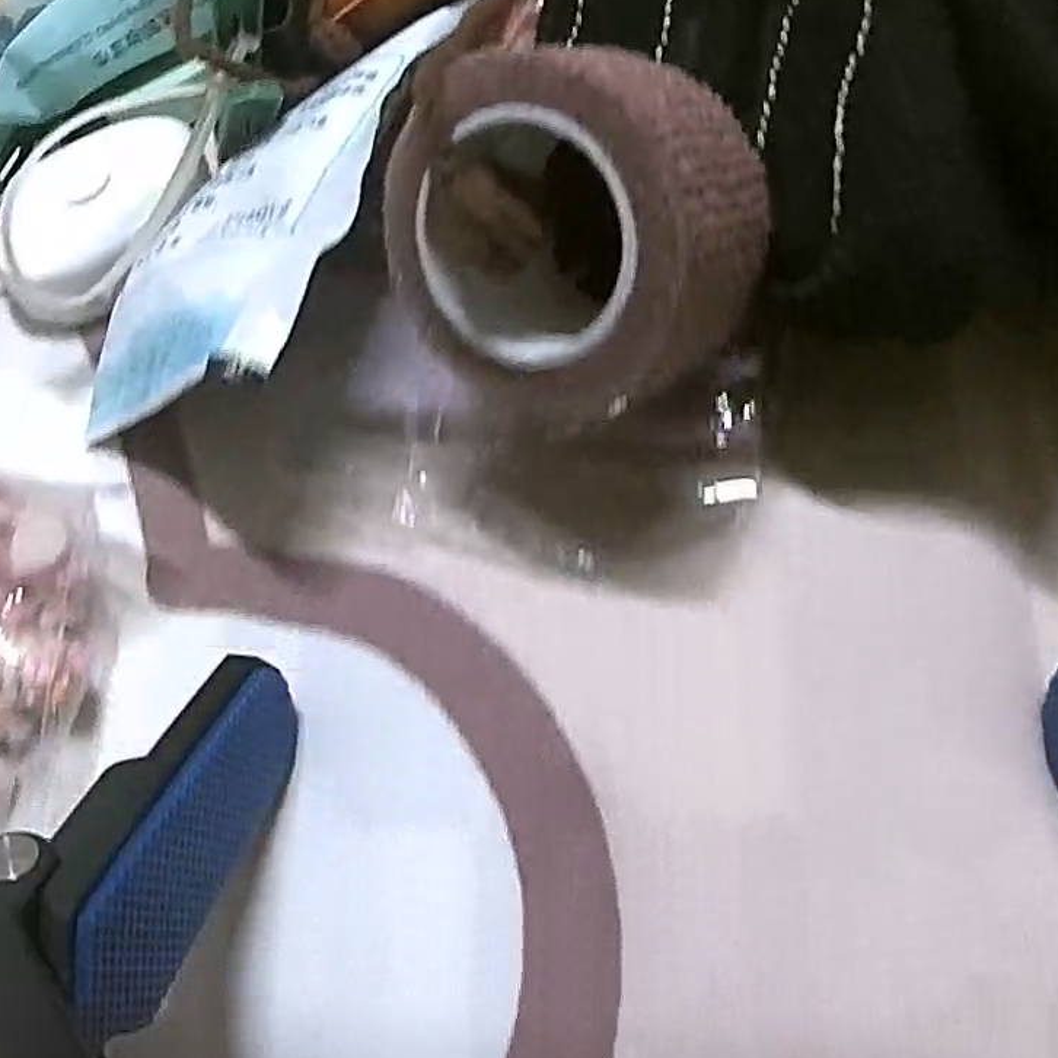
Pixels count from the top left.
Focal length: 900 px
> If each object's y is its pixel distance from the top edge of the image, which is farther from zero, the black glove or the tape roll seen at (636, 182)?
The tape roll
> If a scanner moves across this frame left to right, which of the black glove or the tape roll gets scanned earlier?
The tape roll
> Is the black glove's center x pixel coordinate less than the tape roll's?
No
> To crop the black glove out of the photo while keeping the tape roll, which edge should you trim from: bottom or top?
Top
